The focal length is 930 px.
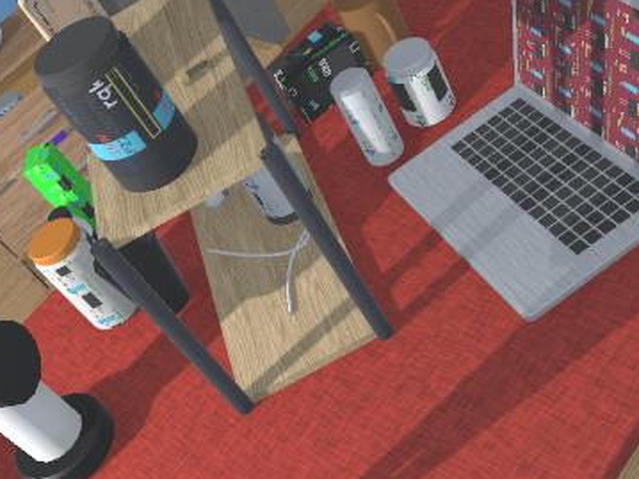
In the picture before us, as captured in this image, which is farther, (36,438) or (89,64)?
(36,438)

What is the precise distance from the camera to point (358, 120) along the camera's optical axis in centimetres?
118.0

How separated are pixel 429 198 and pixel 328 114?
0.287 m

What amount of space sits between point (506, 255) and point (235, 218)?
1.345 feet

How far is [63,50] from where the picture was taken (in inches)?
32.35

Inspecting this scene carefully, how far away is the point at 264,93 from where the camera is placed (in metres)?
1.301

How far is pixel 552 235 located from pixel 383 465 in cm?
31.5

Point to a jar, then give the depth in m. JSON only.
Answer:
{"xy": [79, 273], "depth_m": 1.180}

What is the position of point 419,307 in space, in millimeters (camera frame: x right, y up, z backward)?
(114, -77, -1055)

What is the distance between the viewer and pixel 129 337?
1.232 m

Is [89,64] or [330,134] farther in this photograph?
[330,134]

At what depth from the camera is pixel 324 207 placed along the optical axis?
1217mm

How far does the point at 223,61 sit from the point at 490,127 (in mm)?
373

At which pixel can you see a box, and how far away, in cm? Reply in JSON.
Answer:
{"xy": [315, 70], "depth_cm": 133.2}

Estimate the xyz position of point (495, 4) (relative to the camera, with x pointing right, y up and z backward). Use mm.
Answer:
(260, 347, -1371)

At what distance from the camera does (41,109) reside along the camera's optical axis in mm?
2314

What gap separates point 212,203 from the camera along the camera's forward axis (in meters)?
1.297

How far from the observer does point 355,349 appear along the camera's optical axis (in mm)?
1054
